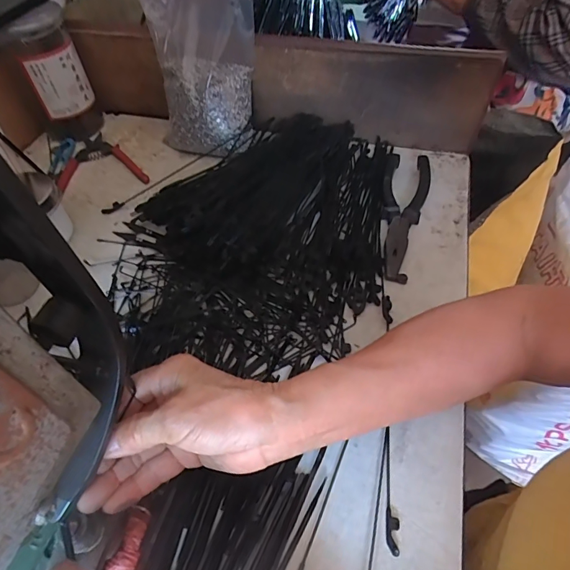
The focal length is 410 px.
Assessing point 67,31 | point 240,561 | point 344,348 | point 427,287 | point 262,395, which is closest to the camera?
point 262,395

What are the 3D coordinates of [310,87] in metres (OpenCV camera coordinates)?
(0.033, -0.250, 0.523)

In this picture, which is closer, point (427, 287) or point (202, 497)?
point (202, 497)

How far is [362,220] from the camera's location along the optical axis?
1.452 feet

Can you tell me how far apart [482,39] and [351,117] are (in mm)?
359

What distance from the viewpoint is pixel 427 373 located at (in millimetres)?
270

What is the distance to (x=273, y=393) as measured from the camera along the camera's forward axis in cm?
24.1

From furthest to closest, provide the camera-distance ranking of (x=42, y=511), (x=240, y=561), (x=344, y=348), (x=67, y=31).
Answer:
(x=67, y=31), (x=344, y=348), (x=240, y=561), (x=42, y=511)

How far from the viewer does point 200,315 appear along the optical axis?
38.7 cm

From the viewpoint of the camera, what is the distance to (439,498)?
29.0 centimetres

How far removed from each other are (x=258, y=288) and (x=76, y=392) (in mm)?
241

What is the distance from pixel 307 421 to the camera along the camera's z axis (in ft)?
0.79

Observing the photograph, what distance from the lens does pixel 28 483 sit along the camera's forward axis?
0.15 metres

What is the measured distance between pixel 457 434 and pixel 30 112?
0.67 meters

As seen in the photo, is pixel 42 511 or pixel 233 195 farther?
pixel 233 195

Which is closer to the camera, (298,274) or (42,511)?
(42,511)

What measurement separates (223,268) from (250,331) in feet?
0.23

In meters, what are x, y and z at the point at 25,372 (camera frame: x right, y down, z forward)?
(-0.089, 0.030, 0.141)

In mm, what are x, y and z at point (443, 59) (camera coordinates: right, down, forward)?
(180, -255, 467)

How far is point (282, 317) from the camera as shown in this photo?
1.248 ft

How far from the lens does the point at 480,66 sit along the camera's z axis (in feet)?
1.51

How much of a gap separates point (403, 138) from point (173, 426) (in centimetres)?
45.8

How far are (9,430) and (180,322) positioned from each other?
0.25 m
